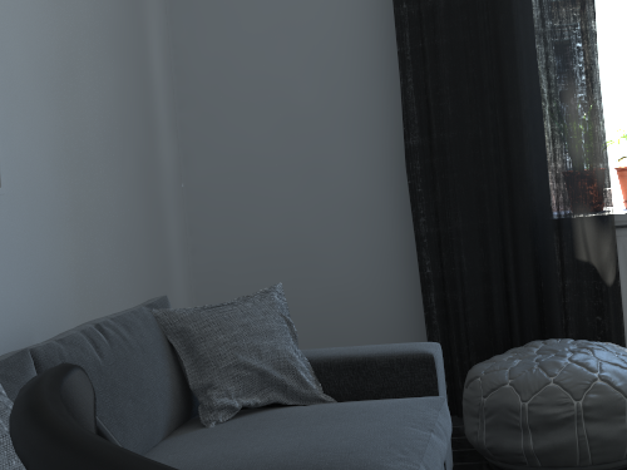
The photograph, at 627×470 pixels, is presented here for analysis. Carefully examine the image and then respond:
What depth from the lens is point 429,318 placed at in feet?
14.6

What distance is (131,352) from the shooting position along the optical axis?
2957 millimetres

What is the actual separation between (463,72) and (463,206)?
533 millimetres

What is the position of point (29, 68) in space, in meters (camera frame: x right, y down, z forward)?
(-0.88, -0.52, 3.39)

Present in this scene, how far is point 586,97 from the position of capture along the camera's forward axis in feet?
14.0

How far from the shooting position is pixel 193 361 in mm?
3204

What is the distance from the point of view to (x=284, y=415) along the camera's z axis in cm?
312

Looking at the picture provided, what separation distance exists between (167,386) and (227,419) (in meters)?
0.19

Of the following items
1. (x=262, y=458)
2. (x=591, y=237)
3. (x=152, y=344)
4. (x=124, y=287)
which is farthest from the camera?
(x=591, y=237)

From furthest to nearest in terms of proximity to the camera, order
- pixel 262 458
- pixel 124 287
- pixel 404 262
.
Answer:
pixel 404 262 → pixel 124 287 → pixel 262 458

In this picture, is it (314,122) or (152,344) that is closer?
(152,344)

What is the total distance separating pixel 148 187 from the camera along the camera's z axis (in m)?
4.35

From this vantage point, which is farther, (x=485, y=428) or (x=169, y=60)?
(x=169, y=60)

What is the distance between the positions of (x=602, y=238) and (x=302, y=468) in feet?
6.94

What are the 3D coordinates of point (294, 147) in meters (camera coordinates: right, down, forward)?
(-0.08, -0.37, 4.66)

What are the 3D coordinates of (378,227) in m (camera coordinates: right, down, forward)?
(0.27, -0.03, 4.61)

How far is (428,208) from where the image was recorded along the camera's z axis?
4432 millimetres

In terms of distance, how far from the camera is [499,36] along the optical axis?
4321 mm

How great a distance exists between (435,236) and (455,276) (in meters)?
0.18

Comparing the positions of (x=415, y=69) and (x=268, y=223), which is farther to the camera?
(x=268, y=223)

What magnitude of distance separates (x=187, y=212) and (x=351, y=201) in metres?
0.72

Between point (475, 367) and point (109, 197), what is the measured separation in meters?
1.42

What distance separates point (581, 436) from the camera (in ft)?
11.6
